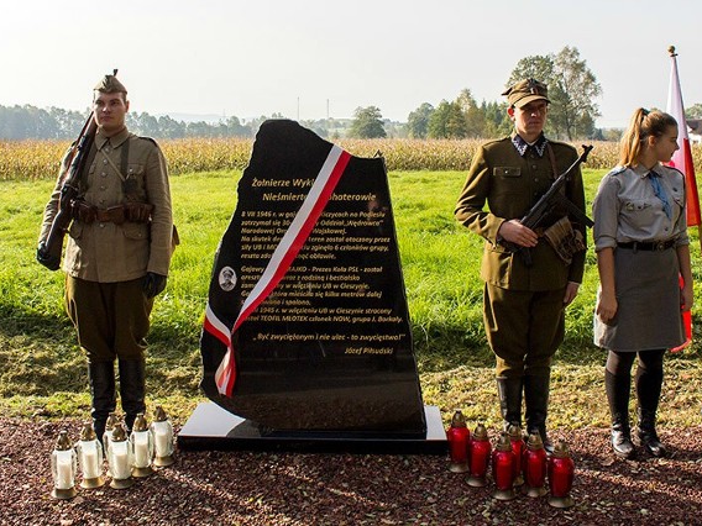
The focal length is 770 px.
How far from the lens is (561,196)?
13.2 ft

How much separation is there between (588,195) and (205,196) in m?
6.30

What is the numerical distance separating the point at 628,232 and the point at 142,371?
9.20 feet

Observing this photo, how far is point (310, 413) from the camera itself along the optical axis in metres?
4.47

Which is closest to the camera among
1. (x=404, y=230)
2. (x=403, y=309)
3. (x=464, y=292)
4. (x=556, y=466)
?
(x=556, y=466)

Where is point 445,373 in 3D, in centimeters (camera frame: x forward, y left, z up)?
(665, -81, -95)

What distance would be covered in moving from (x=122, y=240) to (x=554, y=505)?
8.53 ft

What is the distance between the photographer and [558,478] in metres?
3.68

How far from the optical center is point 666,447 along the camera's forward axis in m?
4.43

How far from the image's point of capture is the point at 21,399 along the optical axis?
593 cm

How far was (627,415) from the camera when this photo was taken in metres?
4.34

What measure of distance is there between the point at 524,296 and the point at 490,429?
4.27ft

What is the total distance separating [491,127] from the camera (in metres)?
35.8

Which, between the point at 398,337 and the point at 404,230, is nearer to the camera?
the point at 398,337

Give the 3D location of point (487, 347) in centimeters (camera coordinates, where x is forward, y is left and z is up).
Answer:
(731, -129, -80)

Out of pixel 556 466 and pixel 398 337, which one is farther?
pixel 398 337

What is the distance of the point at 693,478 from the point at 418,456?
1.45m

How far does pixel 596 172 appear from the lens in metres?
17.0

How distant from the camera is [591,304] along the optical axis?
7.91 meters

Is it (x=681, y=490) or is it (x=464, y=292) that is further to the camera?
(x=464, y=292)

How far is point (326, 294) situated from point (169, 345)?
3449 mm

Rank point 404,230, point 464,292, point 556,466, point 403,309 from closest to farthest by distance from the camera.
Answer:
point 556,466, point 403,309, point 464,292, point 404,230

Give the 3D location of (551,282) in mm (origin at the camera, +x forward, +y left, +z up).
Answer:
(4107, -1071, -102)
